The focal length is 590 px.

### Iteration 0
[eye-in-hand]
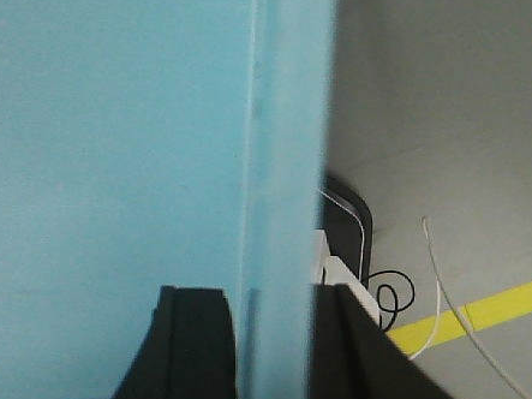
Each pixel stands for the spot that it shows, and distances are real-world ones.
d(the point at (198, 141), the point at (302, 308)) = 11.1cm.

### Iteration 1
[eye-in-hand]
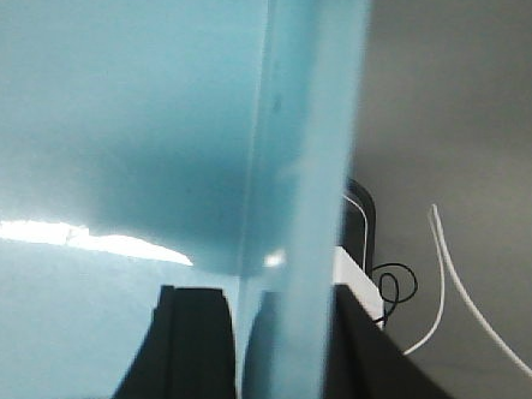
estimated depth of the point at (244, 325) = 16.4cm.
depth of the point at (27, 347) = 18.5cm.
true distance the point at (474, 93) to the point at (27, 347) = 97.5cm.
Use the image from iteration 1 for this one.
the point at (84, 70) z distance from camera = 18.1cm.
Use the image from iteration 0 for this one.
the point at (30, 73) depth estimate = 17.5cm.
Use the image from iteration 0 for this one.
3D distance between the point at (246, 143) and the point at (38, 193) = 7.2cm.
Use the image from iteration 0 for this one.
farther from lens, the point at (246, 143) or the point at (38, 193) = The point at (246, 143).
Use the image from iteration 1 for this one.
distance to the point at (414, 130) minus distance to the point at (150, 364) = 94.9cm.
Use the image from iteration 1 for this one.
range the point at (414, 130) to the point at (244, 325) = 92.9cm.
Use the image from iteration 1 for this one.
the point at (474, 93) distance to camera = 102.8cm.
